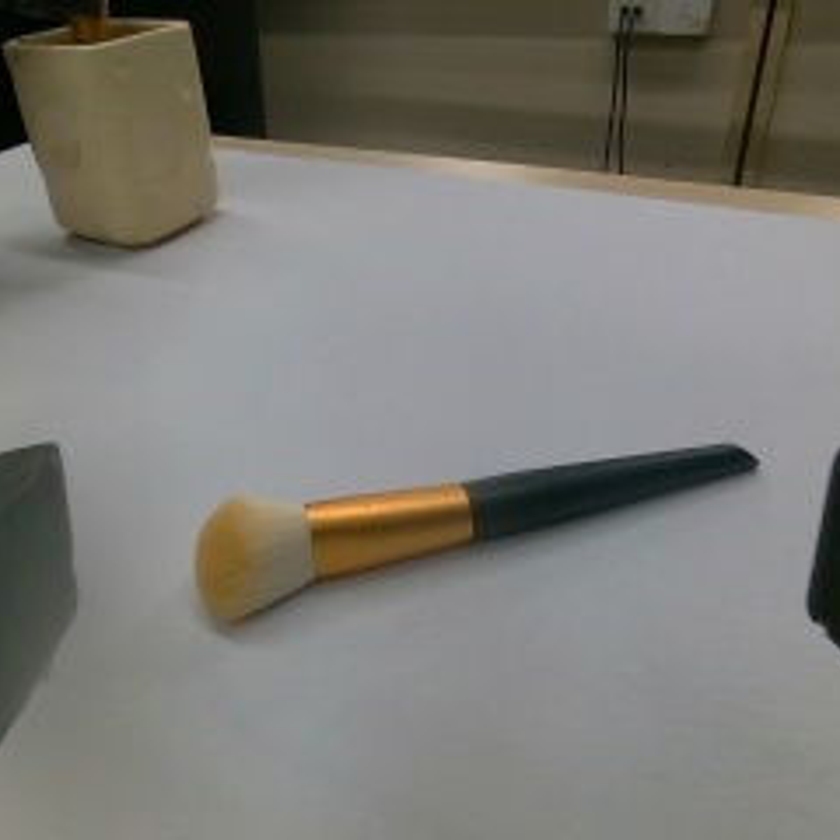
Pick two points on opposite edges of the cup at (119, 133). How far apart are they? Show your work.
Real span ≈ 9.5 cm
Opposite edges: (36, 150), (204, 117)
Span in the image = √((204 - 36)² + (150 - 117)²) = 171 px
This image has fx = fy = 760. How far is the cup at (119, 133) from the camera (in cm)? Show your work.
Depth = focal length · real span / span in the image = 760 · 9.5 / 171 = 42.2 cm
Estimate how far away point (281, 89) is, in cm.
173.3
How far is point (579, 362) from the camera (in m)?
0.301
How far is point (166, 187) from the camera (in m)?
0.427
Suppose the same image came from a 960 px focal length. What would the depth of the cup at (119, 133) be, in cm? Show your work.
Depth = focal length · real span / span in the image = 960 · 9.5 / 171 = 53.3 cm
